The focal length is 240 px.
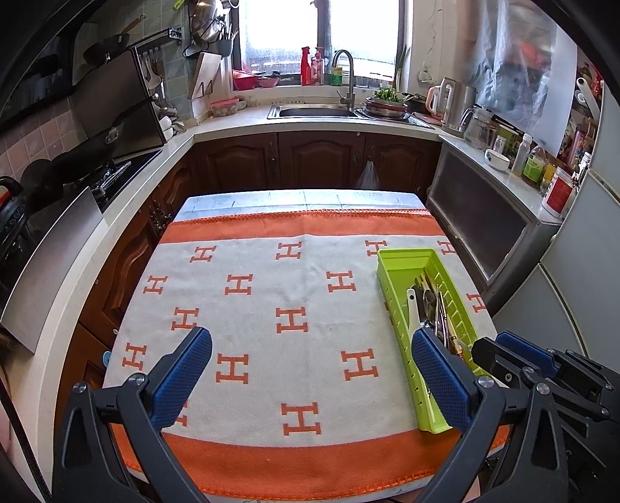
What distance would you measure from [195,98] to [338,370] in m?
1.21

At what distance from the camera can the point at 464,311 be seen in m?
0.31

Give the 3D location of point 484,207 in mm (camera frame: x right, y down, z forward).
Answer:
(639, -202, 675)

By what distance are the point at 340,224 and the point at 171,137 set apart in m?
0.83

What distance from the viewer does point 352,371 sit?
29.5 cm

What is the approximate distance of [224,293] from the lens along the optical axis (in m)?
0.38

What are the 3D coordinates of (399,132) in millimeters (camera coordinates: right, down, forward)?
(388, -561, 860)

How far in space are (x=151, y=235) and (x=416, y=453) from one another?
2.496ft

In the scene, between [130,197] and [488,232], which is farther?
[488,232]

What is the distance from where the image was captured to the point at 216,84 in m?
0.95

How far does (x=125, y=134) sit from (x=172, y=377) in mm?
1047

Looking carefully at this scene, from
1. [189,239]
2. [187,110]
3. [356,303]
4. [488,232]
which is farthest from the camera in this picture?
[187,110]

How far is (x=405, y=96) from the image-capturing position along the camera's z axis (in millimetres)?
1031

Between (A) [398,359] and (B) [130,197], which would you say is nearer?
(A) [398,359]

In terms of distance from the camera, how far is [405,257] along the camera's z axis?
1.336 ft

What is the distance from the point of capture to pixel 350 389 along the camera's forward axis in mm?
278

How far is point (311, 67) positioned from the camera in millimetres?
1062

